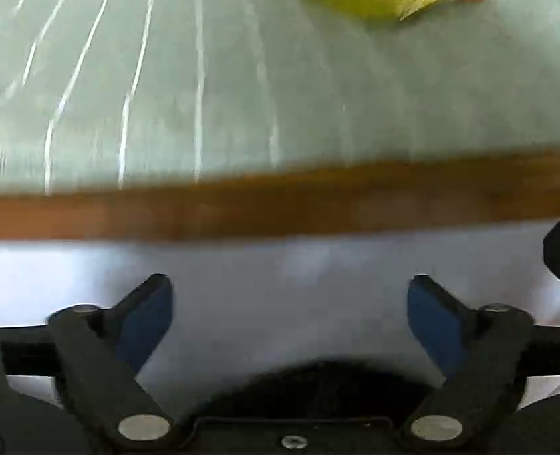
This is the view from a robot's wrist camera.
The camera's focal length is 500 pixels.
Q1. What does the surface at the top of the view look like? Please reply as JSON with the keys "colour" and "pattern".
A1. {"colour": "greyish green", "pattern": "thin white lines"}

Q2. Please tell me the depth of pixel (530, 63) as seen from the camera. Measure in m. Round it. Digits only.
A2. 0.27

Q3. What's the length of the vector from the spot @ (29, 62) to pixel (278, 301) (m)? Round it. Digits only.
A3. 0.22

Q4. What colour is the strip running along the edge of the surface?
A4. Brown

Q5. Tell me the distance from the viewpoint to pixel (297, 205). Measure in m. Round it. Digits only.
A5. 0.23

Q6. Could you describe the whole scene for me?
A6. A dark gripper with two fingers reaches in from the bottom of a blurry view. Beyond it is a pale area, then a flat surface with an edge strip, and part of something bright is cut off at the top.

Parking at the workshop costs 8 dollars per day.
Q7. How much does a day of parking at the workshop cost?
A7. A day of parking at the workshop costs 8 dollars.

